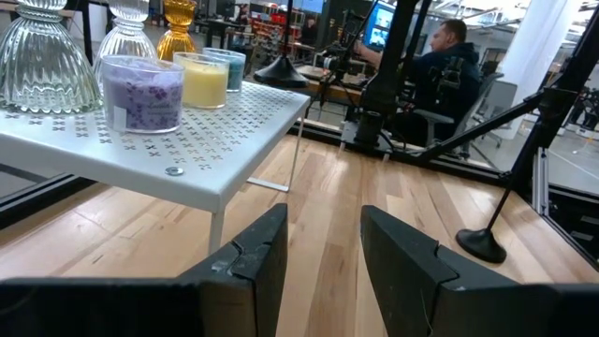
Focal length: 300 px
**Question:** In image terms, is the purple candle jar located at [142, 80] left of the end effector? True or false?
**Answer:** true

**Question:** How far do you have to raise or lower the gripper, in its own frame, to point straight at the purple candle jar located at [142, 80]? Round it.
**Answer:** The gripper's vertical error to the purple candle jar located at [142, 80], expressed in its own frame, is 0.04 m up.

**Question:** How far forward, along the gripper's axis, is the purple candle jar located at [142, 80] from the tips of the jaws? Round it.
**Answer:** The purple candle jar located at [142, 80] is 0.12 m ahead.

